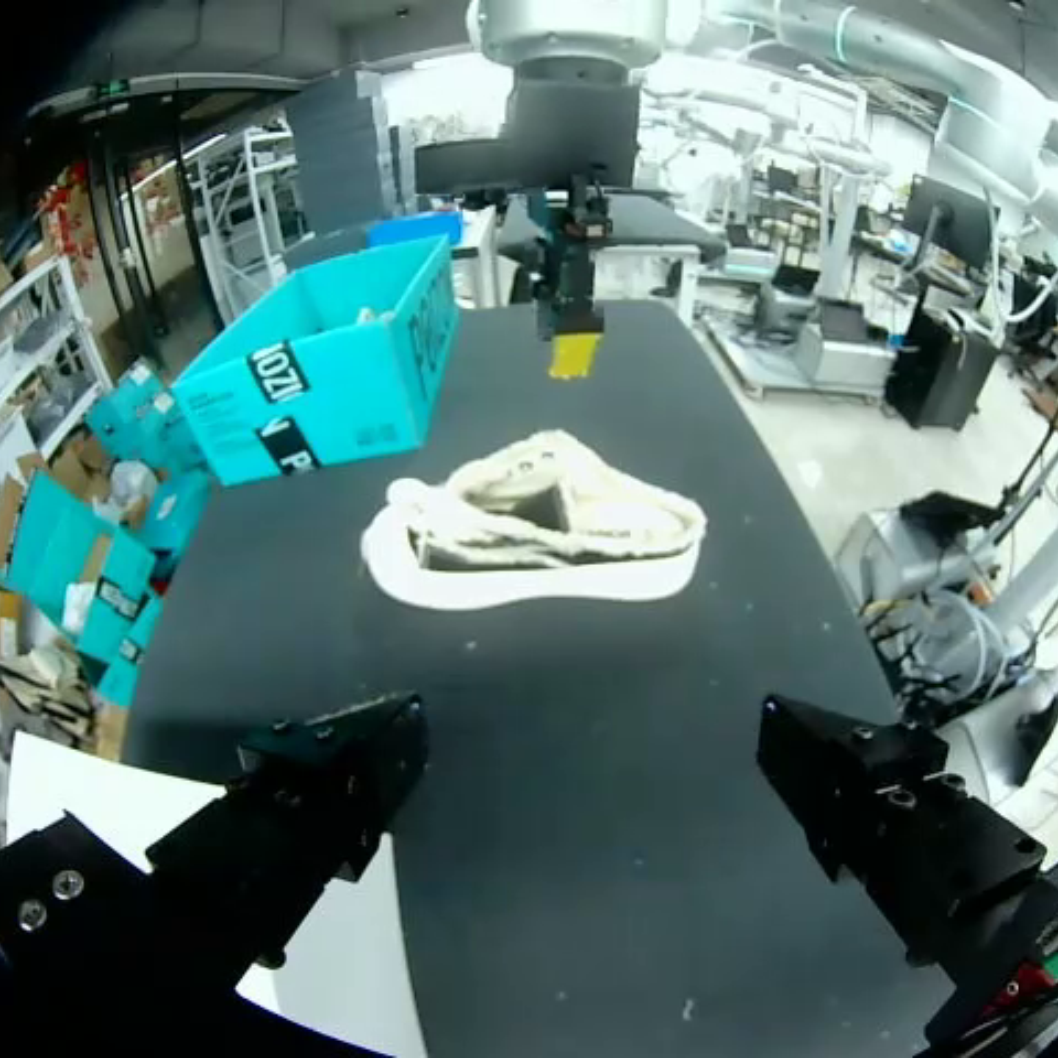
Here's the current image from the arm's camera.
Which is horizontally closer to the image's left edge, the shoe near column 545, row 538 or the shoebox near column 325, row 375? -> the shoebox
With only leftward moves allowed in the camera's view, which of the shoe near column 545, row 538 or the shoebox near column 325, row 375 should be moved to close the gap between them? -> the shoe
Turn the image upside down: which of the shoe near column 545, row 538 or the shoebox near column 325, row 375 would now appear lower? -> the shoebox
